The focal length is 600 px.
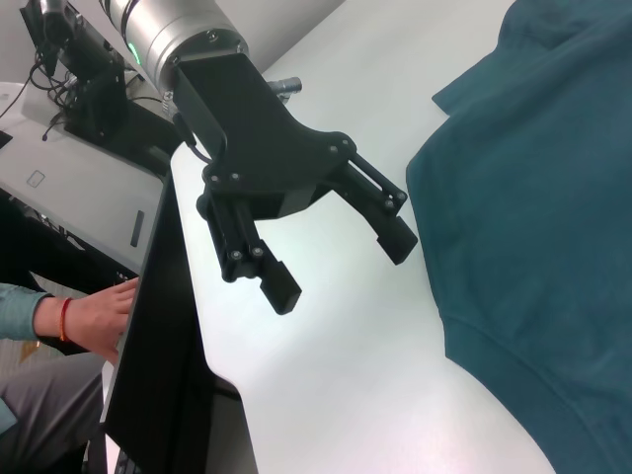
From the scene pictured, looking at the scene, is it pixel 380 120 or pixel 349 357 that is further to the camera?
pixel 380 120

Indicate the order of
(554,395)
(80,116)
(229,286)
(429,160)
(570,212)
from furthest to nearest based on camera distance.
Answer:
(80,116) > (229,286) > (429,160) > (570,212) > (554,395)

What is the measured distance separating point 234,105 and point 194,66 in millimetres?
32

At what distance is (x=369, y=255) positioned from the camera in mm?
435

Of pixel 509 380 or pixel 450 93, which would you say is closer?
pixel 509 380

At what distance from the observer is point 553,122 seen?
40.0 centimetres

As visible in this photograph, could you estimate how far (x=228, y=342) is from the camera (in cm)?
46.5

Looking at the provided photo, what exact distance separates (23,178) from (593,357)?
47.57 inches

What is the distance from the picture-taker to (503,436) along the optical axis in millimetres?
301

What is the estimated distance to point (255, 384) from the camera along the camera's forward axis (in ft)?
1.380

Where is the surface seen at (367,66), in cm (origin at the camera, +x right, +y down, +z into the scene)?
(4.7, -17.6, 61.2)

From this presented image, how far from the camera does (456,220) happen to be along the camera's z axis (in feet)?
1.317

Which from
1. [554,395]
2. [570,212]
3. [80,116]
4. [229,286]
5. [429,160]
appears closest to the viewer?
[554,395]

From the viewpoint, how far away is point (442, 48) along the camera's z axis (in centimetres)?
54.7

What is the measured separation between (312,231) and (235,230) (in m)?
0.241

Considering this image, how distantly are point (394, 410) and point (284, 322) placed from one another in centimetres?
12.5

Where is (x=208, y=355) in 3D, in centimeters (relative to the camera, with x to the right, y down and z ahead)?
(-8.9, 9.1, 46.9)

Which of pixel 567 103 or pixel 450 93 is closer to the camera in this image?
pixel 567 103

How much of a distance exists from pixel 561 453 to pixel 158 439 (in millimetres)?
359

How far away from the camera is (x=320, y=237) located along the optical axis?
1.579 feet

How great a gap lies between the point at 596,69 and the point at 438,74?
0.149 meters

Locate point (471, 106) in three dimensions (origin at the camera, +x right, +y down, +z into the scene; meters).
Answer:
(0.109, -0.098, 0.441)

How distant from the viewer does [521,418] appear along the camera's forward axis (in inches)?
11.83
